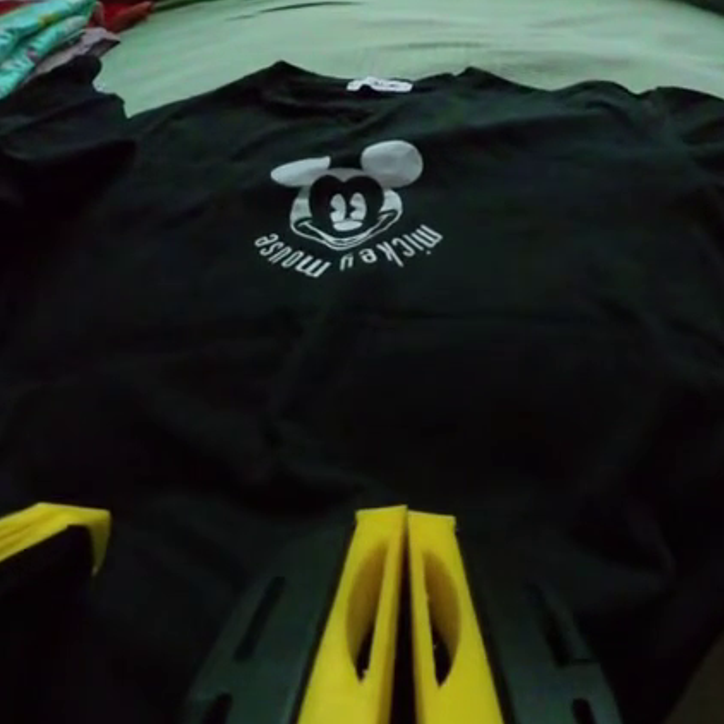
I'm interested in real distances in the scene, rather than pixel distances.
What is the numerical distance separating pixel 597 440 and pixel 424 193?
21.7cm

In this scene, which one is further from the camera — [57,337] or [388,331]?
[57,337]

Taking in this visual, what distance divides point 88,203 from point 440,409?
384 millimetres

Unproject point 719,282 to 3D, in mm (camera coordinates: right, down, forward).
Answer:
(223, -69, 263)

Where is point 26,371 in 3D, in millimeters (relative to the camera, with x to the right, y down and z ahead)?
(-246, -11, 316)

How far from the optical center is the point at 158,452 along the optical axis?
0.253 metres

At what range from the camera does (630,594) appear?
167 millimetres

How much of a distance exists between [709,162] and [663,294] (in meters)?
0.157

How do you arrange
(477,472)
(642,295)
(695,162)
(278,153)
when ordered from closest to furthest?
(477,472)
(642,295)
(695,162)
(278,153)

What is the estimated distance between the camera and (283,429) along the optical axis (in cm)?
24.4

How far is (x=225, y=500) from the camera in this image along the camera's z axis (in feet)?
0.753

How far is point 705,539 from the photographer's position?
0.184 metres

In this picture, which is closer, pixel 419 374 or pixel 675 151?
pixel 419 374

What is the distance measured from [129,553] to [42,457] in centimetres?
10.9

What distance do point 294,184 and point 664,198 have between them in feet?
0.875

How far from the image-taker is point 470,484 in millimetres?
212

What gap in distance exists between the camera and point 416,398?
240 mm

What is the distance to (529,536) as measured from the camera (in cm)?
19.2

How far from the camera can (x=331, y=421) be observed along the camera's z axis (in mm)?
242

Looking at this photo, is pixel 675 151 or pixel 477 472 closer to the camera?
pixel 477 472

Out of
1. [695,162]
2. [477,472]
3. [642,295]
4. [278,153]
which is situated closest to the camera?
[477,472]

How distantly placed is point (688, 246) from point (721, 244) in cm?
2.9

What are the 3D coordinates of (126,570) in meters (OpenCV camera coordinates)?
(-0.121, 0.094, 0.208)
